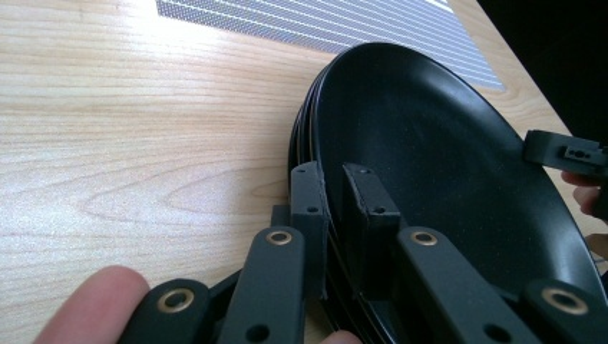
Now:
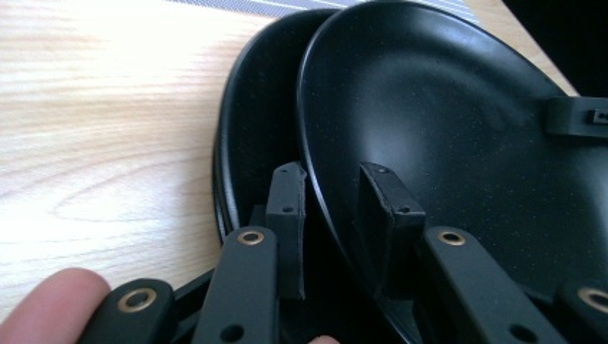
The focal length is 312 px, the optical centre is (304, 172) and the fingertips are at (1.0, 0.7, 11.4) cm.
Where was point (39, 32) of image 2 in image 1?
[150, 55]
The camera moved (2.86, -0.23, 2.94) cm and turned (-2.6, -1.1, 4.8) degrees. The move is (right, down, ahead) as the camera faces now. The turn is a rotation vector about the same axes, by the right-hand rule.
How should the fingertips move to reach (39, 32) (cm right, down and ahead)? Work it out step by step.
In image 1: (150, 55)
Lens distortion: small
With the camera's turn undone = (150, 55) rotated by (2.6, 1.1, -4.8) degrees = (145, 53)
Parallax in x = 145 − 39 = 106 px
Pixels from centre = 145 − 304 = -159 px
Depth = (focal length × move right − pixels from centre × move ahead) / parallax = (312 × 2.86 − (-159) × 2.94) / 106 = (892.32 − (-467.46)) / 106 = 1359.78 / 106 = 12.8 cm
Right of the camera = (x − centre x) × depth / focal length = (39 − 304) × 12.8 / 312 = -10.9 cm
Down from the camera = (y − centre y) × depth / focal length = (32 − 172) × 12.8 / 312 = -5.7 cm
From the fingertips = (right, down, depth) − fingertips = (-10.9, -5.7, 12.8) − (1.0, 0.7, 11.4) = (-11.9, -6.4, 1.4) cm
Between the fingers? no
